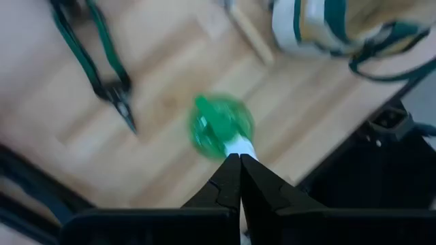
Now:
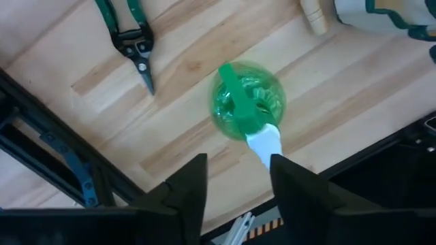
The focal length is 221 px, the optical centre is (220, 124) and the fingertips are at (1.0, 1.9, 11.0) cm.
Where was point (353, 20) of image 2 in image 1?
[291, 48]
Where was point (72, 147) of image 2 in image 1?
[58, 196]
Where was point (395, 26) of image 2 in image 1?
[320, 50]
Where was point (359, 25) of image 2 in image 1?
[297, 52]
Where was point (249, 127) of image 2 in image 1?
[226, 137]
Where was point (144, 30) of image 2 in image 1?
[122, 78]
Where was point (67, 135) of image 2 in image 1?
[54, 187]
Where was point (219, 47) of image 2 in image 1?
[189, 84]
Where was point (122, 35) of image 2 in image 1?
[104, 84]
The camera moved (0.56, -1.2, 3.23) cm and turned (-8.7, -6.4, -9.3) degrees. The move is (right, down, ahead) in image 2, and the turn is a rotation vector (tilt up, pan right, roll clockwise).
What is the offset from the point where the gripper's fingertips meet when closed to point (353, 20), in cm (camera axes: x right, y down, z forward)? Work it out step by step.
Match in image 1: (291, 48)
Lens distortion: small, but the point shifts too little to triangulate reliably
Estimated depth ≈ 22.2 cm
Right of the camera ≈ 13.6 cm
Down from the camera ≈ -10.6 cm
From the fingertips = (right, down, depth) - fingertips = (13.6, -10.6, 22.2) - (1.0, 1.9, 11.0) = (12.6, -12.5, 11.2) cm
If I closed now, would that point be between the fingertips? no
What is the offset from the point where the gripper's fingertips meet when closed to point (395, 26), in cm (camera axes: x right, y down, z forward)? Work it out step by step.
Match in image 1: (320, 50)
Lens distortion: small
Without the rotation = (320, 50) rotated by (8.7, 6.4, 9.3) degrees = (374, 26)
Parallax in x = 374 - 395 = -21 px
Pixels from centre = 374 - 220 = 154 px
Depth = (focal length × move right - pixels from centre × move ahead) / parallax = (221 × 0.56 - 154 × 3.23) / (-21) = (123.76 - 497.42) / (-21) = -373.66 / (-21) = 17.8 cm
Right of the camera ≈ 14.3 cm
Down from the camera ≈ -8.0 cm
From the fingertips = (right, down, depth) - fingertips = (14.3, -8.0, 17.8) - (1.0, 1.9, 11.0) = (13.3, -9.9, 6.8) cm
If I closed now, would that point be between the fingertips? no
